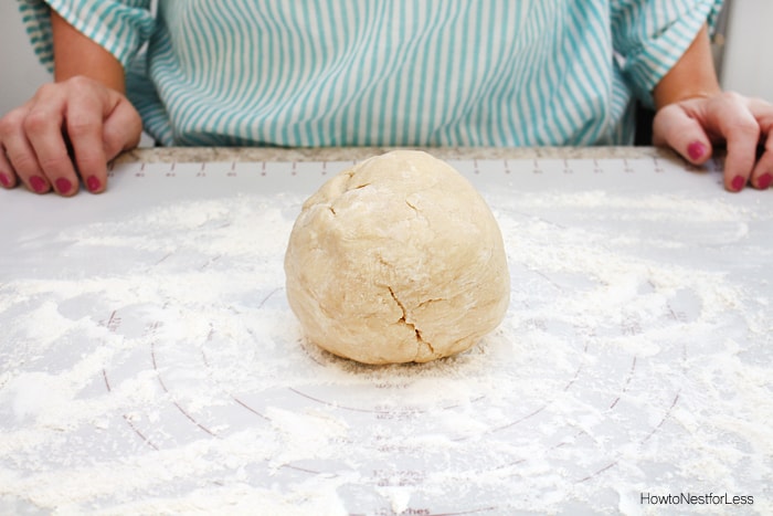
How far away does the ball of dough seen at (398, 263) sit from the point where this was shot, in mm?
724 millimetres
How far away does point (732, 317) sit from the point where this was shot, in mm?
804 millimetres
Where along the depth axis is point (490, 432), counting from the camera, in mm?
715 millimetres
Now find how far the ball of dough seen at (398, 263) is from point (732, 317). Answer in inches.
9.5 inches
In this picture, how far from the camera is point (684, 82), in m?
1.053 metres
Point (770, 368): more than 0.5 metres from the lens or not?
yes
